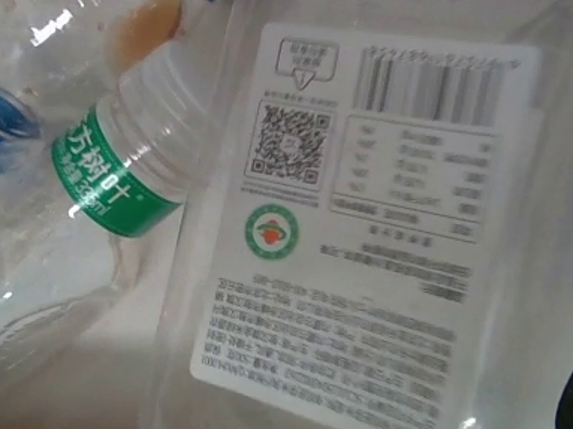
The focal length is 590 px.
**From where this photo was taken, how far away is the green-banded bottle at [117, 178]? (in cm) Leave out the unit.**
15.8

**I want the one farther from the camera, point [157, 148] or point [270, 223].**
point [157, 148]

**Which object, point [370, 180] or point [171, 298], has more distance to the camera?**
point [171, 298]

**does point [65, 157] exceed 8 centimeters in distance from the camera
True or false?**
True

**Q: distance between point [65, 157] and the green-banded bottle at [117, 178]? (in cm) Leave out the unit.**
1.8

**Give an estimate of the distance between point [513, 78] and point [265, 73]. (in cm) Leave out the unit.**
5.3

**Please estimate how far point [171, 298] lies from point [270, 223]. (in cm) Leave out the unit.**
8.0

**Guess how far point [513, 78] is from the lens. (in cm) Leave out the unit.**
11.5

